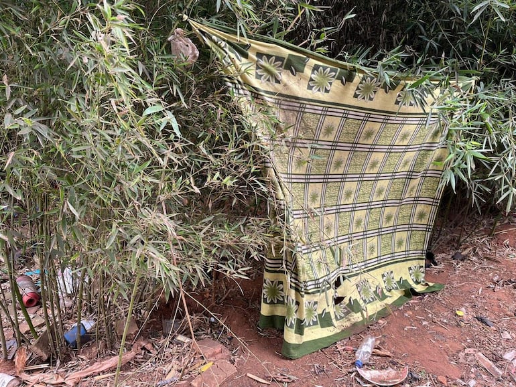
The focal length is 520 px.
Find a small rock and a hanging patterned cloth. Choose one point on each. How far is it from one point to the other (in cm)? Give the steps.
Small rock: pixel (213, 350), depth ≈ 263.7 cm
Hanging patterned cloth: pixel (337, 186), depth ≈ 280.8 cm
Difference in the image plane ≈ 106.8 cm
Depth difference = 280.8 − 263.7 = 17.1 cm
Straight-line distance = √(difference in the image plane² + depth difference²) = √(106.8² + 17.1²) = 108.2 cm
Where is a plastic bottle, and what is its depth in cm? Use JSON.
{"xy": [364, 351], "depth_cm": 273.2}
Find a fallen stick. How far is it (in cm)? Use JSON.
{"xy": [104, 365], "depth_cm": 253.8}
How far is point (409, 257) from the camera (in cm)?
340.0
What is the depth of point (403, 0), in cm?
298.9
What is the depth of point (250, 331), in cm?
285.4
